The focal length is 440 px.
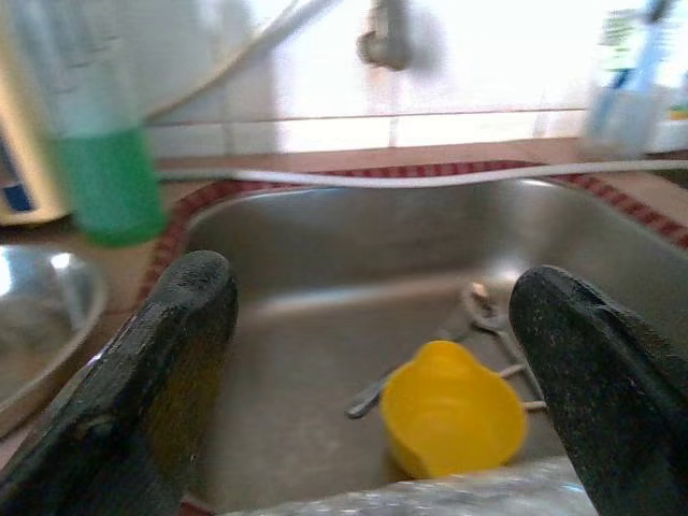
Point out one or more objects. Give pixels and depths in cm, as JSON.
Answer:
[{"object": "yellow cup", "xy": [452, 423], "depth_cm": 33.9}]

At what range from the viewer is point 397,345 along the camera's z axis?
1.448 feet

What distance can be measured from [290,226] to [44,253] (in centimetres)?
22.6

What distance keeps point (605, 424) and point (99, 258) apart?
0.319 metres

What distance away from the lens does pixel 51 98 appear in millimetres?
259

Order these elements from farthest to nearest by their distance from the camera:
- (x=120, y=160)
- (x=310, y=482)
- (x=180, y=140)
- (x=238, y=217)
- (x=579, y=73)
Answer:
(x=579, y=73), (x=180, y=140), (x=238, y=217), (x=310, y=482), (x=120, y=160)

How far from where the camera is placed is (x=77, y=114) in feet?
0.870

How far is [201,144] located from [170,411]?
44.9 cm

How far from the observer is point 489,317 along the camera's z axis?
0.469 metres

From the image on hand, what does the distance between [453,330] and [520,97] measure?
0.294m

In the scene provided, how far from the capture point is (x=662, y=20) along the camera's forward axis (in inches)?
15.19

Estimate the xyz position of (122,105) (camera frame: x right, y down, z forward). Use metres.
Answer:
(-0.147, -0.099, 0.279)

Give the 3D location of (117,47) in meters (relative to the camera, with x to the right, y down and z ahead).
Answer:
(-0.145, -0.132, 0.268)

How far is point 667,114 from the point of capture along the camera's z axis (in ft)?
1.580

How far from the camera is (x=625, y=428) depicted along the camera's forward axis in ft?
0.213

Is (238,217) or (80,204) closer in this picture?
(80,204)

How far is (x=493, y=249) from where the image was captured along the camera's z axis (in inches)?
19.62
